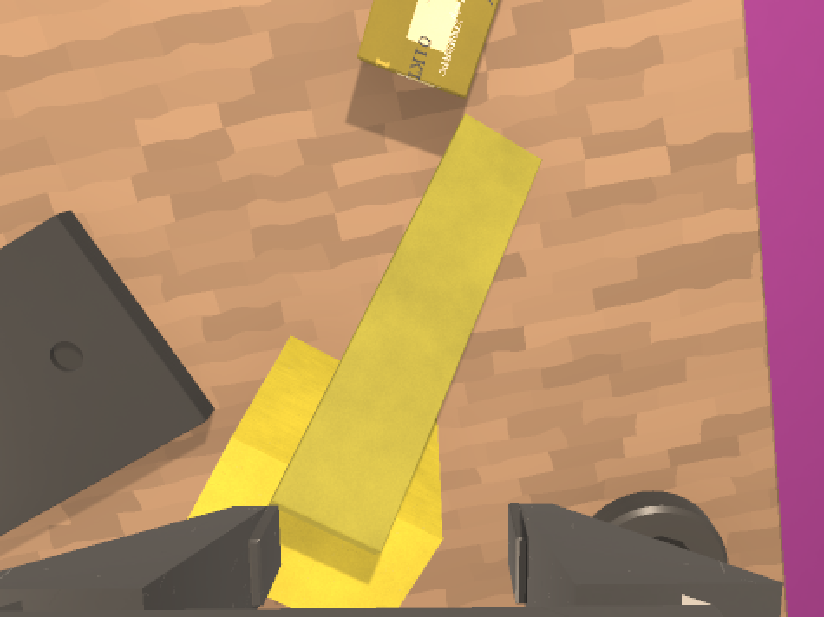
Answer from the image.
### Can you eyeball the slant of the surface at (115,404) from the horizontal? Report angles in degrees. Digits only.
0

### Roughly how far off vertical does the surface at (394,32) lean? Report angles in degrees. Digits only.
90

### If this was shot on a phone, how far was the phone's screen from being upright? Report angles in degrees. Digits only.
75

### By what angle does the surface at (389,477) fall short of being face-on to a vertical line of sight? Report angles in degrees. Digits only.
43

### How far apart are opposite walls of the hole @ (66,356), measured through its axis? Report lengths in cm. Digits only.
1.7

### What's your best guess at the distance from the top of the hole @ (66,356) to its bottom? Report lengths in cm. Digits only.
0.4

